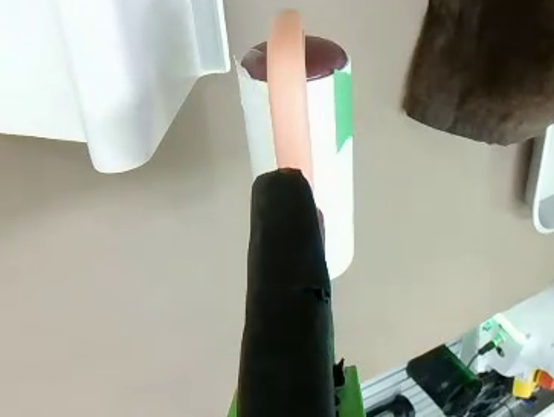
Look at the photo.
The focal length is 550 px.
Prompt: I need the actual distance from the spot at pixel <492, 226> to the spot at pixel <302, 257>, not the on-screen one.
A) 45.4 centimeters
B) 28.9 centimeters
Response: A

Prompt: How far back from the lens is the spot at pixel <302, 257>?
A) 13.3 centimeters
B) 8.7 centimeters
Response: A

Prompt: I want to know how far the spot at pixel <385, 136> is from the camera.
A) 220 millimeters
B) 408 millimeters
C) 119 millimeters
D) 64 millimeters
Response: B

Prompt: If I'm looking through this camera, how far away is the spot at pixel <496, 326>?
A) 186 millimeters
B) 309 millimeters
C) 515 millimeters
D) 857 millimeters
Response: D

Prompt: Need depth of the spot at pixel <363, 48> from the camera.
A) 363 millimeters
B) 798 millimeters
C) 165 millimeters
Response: A

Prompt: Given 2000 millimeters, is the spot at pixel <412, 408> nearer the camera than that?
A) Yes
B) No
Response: A

